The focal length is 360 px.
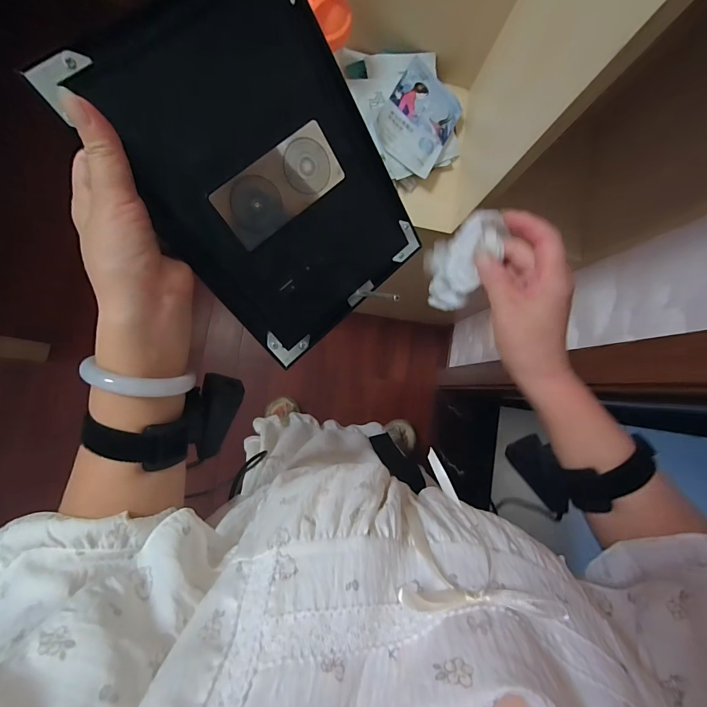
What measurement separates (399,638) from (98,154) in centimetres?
29.4

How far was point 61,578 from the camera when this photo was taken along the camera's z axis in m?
0.215

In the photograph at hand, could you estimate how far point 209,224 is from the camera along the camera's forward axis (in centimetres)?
26.0

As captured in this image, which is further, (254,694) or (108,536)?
(108,536)

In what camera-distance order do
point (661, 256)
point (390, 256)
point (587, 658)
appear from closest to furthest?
point (587, 658) → point (390, 256) → point (661, 256)

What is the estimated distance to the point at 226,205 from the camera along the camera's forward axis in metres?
0.261

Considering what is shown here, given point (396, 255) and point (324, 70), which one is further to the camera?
point (396, 255)

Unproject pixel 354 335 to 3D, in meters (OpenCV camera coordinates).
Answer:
(0.005, -0.064, 1.289)

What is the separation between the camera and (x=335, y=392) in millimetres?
1303

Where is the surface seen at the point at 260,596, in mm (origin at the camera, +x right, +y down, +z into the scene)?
(-42, 109, 163)

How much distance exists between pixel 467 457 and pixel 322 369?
0.639 m

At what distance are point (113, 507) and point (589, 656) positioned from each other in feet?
0.929

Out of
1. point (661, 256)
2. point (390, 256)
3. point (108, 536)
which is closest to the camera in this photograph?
point (108, 536)

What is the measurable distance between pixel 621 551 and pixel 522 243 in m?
0.244

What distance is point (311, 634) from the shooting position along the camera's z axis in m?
0.149

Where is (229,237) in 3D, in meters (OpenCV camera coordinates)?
(-0.092, -0.086, 0.269)

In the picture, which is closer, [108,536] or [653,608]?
[653,608]

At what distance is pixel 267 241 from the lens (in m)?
0.285

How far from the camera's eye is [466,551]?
0.643 feet

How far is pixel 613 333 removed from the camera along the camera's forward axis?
60.3 centimetres

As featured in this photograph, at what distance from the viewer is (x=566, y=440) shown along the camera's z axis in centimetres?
29.2

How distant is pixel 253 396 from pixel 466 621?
1.259 meters

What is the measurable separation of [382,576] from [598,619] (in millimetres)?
112
